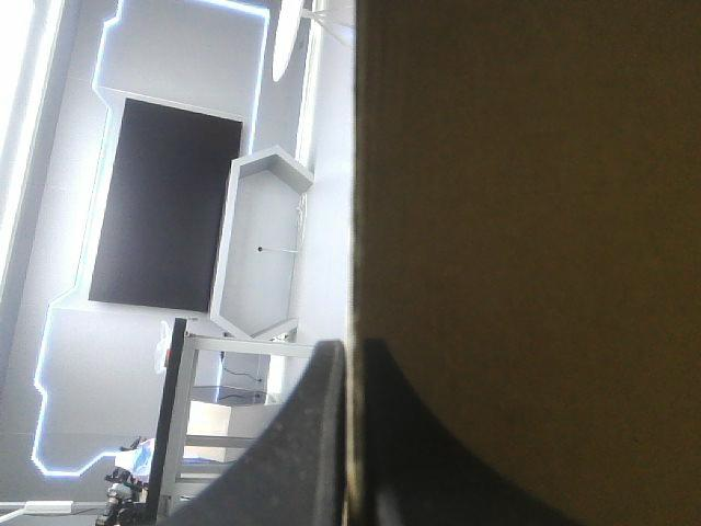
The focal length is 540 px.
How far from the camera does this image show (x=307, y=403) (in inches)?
3.49

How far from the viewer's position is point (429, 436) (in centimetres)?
7.9

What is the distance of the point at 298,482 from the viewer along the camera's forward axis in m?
0.07

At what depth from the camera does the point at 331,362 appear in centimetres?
10.4

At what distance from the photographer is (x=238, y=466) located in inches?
2.85

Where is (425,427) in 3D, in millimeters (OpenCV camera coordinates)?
(12, 29, 81)

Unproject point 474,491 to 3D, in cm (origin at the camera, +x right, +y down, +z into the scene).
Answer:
(1.5, 3.0, 6.4)

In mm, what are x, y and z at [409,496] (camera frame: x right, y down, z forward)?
(7, 30, 63)

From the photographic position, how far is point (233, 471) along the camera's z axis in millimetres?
71

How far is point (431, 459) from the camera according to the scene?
7.2 cm

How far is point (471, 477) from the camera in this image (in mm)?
68

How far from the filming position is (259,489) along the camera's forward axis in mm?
66
